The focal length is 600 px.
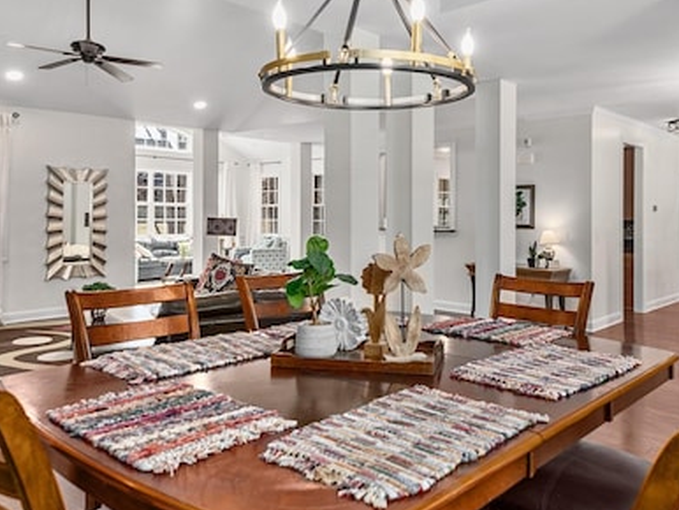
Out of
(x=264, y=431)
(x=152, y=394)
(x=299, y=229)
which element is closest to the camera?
(x=264, y=431)

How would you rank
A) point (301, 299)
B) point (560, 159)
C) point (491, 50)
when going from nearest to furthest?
point (301, 299), point (491, 50), point (560, 159)

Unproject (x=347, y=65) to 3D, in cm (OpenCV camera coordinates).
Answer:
(2, -52, 162)

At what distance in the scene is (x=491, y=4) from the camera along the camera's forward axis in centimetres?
326

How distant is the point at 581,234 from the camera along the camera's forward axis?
643cm

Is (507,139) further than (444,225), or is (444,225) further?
(444,225)

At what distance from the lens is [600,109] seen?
20.7 ft

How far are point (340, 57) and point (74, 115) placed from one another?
6.65 metres

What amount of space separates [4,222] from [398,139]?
15.7ft

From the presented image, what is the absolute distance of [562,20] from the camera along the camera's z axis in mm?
3489

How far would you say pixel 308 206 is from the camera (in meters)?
10.3

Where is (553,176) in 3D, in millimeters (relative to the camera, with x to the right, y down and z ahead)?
(2442, -895, 6677)

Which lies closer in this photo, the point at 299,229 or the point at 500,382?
the point at 500,382

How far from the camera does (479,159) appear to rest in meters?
5.22

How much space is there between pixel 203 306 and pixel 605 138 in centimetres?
490

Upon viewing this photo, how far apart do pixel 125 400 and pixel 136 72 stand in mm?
5854

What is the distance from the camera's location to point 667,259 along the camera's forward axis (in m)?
7.91

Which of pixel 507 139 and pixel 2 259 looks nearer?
pixel 507 139

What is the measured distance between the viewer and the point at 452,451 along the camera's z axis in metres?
1.13

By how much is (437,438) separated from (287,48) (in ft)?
3.83

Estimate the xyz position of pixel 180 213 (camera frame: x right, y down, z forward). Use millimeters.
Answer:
(-2998, -805, 11597)

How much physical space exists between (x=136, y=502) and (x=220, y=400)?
409 mm

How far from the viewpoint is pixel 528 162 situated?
6873 millimetres
